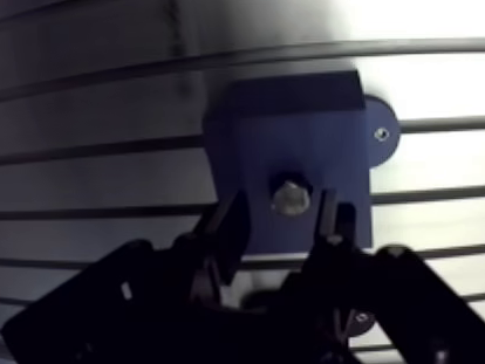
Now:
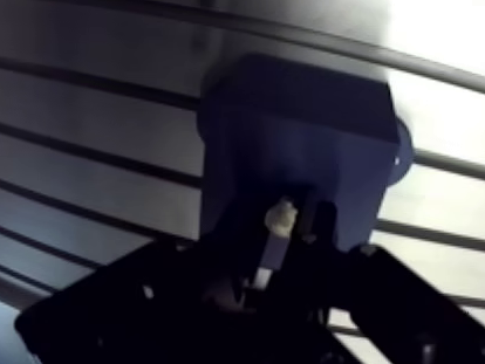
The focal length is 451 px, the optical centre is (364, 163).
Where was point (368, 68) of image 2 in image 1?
[336, 63]
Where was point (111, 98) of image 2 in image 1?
[124, 159]
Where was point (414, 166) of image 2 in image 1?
[403, 136]
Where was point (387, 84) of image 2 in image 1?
[356, 71]
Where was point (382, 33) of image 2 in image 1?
[330, 29]
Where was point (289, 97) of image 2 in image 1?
[268, 108]
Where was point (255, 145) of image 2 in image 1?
[249, 156]
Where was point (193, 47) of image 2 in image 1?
[180, 93]
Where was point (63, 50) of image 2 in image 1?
[70, 131]
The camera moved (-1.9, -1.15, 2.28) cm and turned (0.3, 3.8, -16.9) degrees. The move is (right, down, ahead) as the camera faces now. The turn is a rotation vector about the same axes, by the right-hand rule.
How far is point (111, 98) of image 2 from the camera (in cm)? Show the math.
Same point in image 1: (124, 159)
Lens distortion: too large to triangulate
Depth by eye ≈ 23.5 cm
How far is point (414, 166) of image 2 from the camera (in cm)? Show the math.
Same point in image 1: (403, 136)
Lens distortion: small
Corrected for the turn = (403, 136) rotated by (-0.3, -3.8, 16.9) degrees = (379, 147)
Disparity in x = 379 - 414 = -35 px
Pixels from centre = 379 - 364 = 15 px
Depth = (focal length × move right - pixels from centre × move ahead) / disparity = (451 × (-1.9) - 15 × 2.28) / (-35) = (-856.9 - 34.2) / (-35) = -891.1 / (-35) = 25.5 cm
